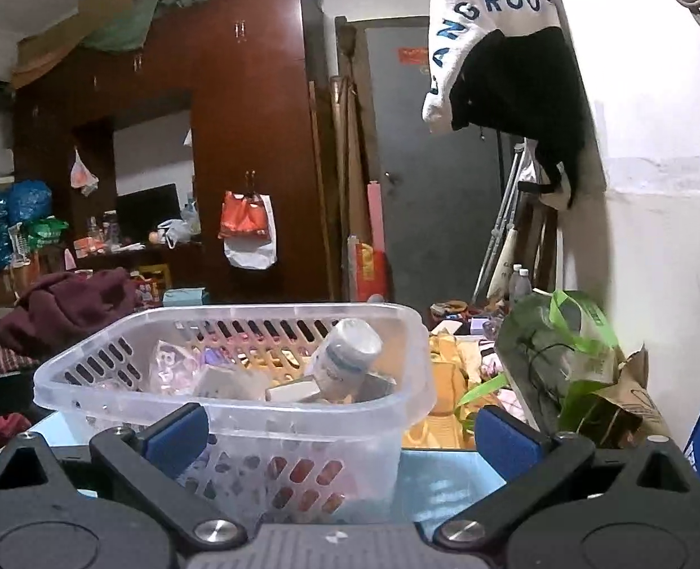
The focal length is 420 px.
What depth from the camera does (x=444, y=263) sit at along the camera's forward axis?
266.3cm

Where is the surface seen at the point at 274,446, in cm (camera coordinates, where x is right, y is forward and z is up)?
(-4.3, 22.4, -9.2)

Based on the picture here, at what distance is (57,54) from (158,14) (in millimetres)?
1052

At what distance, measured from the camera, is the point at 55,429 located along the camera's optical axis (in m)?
0.40

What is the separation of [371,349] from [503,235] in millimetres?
1607

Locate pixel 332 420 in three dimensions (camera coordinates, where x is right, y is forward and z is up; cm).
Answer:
(-0.9, 20.2, -6.8)

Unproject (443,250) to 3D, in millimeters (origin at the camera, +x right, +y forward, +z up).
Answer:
(600, 2650, 223)

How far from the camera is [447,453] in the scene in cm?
35.3

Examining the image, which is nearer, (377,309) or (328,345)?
(328,345)

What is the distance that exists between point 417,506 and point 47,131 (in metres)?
3.67

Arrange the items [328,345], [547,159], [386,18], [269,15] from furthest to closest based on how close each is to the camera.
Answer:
1. [386,18]
2. [269,15]
3. [547,159]
4. [328,345]

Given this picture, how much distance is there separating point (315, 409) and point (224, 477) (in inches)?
3.68

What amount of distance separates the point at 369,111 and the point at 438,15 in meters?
1.62

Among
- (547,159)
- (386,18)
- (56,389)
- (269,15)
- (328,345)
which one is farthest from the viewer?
(386,18)

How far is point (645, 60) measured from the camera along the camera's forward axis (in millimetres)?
626

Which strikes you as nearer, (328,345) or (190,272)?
(328,345)

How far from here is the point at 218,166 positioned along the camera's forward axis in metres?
2.42

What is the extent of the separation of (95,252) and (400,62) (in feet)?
8.22

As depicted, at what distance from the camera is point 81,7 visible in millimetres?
2295

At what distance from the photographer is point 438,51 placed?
1.01 meters

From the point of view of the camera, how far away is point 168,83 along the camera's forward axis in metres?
2.34

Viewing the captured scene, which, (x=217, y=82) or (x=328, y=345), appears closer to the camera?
(x=328, y=345)

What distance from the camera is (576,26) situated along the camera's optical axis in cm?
92.5
